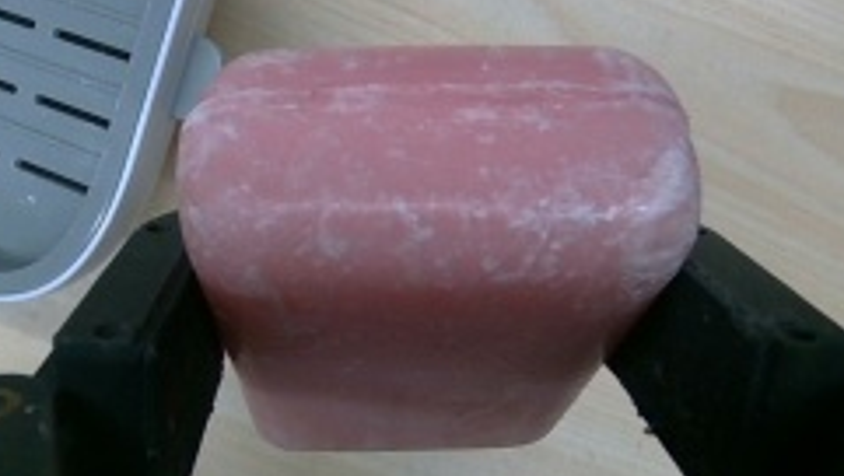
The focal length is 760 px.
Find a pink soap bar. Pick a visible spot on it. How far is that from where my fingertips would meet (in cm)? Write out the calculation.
Where the fingertips would meet: pixel (412, 260), depth ≈ 11.2 cm
Pink soap bar: pixel (439, 208), depth ≈ 7.4 cm
Ahead = object depth - fingertip depth = 7.4 - 11.2 = -3.8 cm
Right of the fingertips ≈ 0.0 cm
Down from the fingertips ≈ -0.7 cm
Total distance = sqrt(ahead^2 + right^2 + down^2) = sqrt((-3.8)^2 + 0.0^2 + (-0.7)^2) = 3.9 cm
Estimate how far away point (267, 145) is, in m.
0.076
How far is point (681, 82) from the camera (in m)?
0.216
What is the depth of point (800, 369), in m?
0.069
